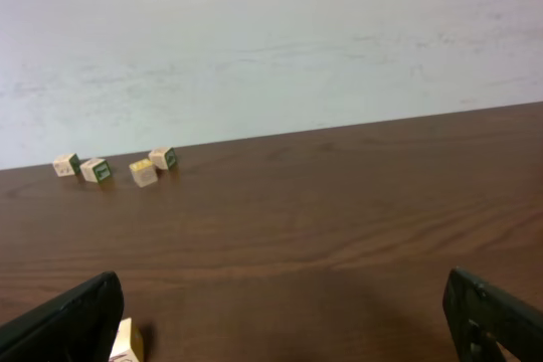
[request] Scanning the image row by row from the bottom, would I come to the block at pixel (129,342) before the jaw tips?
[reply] Yes.
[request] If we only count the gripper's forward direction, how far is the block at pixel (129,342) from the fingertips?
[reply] Approximately 9.7 cm.
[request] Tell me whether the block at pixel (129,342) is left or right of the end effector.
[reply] My answer: left.
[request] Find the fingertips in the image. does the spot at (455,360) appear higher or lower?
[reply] The spot at (455,360) is lower in the image.
